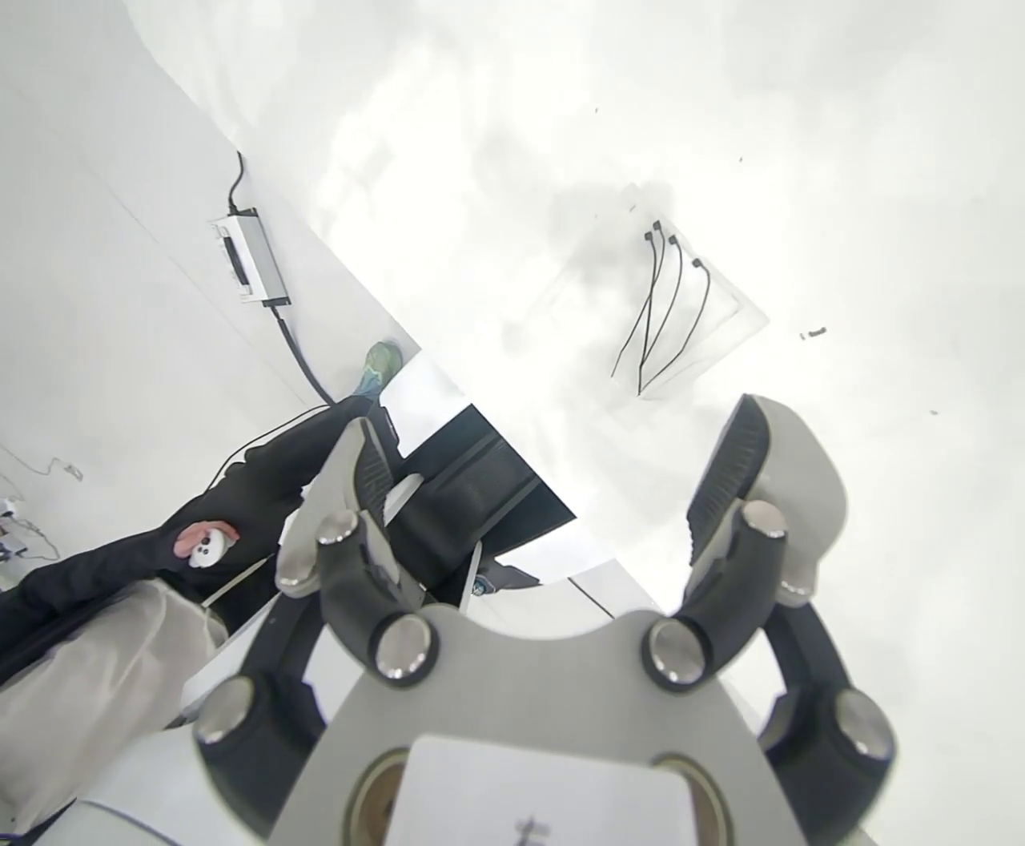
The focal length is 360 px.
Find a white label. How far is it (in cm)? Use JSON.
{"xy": [464, 791], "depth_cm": 4.3}
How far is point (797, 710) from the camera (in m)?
0.065
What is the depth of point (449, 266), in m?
0.250
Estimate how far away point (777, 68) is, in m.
0.164
